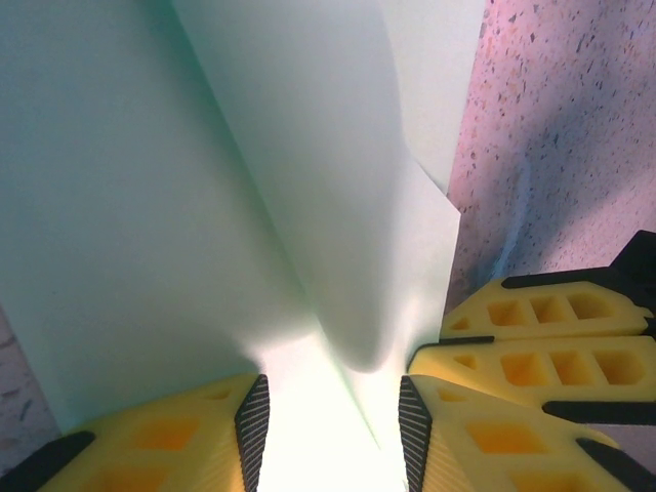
point column 583, row 107 depth (from camera) (cm) ... 15.6
point column 425, row 446 camera distance (cm) ... 7.1
spatial distance point column 583, row 107 to point column 425, row 446 (cm) ... 14.9
camera depth of point column 561, row 378 (cm) ... 10.8
point column 561, row 378 / point column 168, row 275 distance (cm) ... 10.5
point column 386, row 137 ↔ point column 522, row 77 distance (cm) ... 6.0
depth reading for point column 386, row 137 (cm) ... 8.8
less depth (point column 522, row 77 vs point column 346, row 164) ... point column 346, row 164
